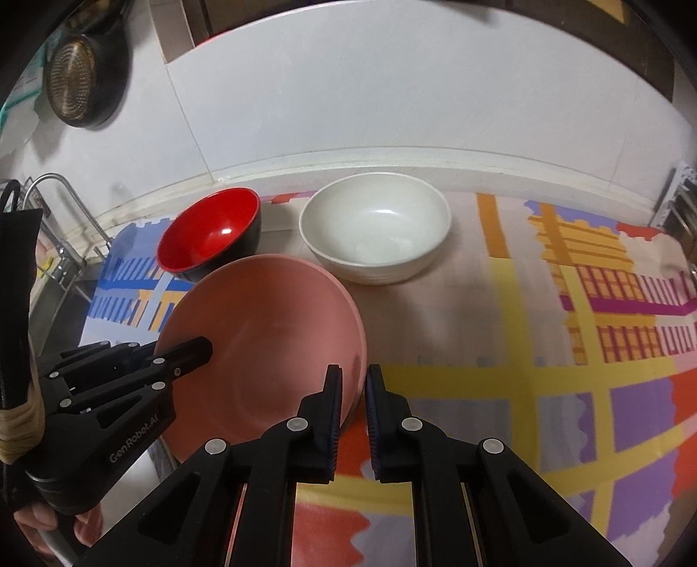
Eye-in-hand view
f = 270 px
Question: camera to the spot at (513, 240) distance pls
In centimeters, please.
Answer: 24.6 centimeters

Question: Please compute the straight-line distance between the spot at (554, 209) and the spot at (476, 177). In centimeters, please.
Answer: 11.5 centimeters

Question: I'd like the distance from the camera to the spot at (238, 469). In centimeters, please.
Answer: 6.0 centimeters

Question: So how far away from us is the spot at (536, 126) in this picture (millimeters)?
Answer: 206 millimeters

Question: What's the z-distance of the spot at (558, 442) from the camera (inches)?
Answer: 5.3 inches

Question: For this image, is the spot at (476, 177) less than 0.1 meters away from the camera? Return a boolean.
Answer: False

